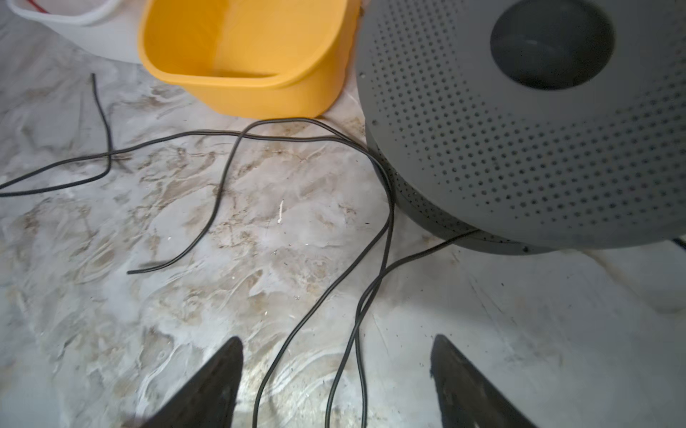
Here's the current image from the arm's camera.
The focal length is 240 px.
- sideways and up-down end effector shift to the yellow plastic tub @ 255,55: 76mm left / 109mm up
- TCP to the yellow plastic tub along tool axis: 215mm
- fingertip line-up move for the dark grey perforated spool @ 558,168: 101mm right / 55mm up
- the dark grey perforated spool @ 558,168 ahead of fingertips along the gripper's pointing direction: 42mm
